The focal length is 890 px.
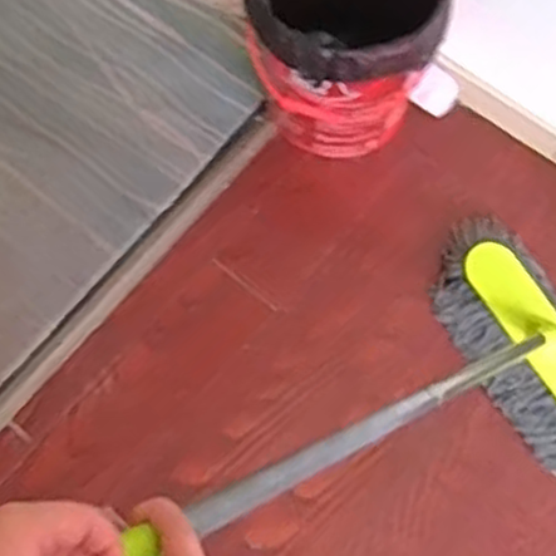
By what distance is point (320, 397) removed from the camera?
1536mm

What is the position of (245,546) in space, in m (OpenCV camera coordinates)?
(-0.048, 0.410, 1.438)

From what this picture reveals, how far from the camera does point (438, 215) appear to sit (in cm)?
164.1

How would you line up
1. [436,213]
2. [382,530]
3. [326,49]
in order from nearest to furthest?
1. [326,49]
2. [382,530]
3. [436,213]

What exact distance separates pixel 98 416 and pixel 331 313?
1.410ft

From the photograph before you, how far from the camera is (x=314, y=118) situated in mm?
1514

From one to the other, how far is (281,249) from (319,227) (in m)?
0.08

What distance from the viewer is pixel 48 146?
168.9cm

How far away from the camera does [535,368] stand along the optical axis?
1.49 m

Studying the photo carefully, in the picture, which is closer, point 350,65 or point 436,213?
point 350,65

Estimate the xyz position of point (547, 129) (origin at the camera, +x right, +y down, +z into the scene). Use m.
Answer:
(0.507, -0.277, 1.636)

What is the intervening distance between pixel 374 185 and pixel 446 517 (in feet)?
1.95

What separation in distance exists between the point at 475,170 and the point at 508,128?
10.9cm

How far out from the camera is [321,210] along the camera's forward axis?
1.65 metres

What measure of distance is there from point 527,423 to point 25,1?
4.118 ft

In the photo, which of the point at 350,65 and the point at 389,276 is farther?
the point at 389,276

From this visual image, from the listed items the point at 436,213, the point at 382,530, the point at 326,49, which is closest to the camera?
the point at 326,49

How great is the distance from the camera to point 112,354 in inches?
61.88

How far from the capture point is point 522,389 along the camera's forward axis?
1.50 m

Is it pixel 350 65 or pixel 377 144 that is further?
pixel 377 144

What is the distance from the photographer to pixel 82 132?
169.9cm

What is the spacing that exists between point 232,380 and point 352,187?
1.373 feet

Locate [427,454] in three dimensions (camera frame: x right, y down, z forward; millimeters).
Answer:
(245, 285, 1487)
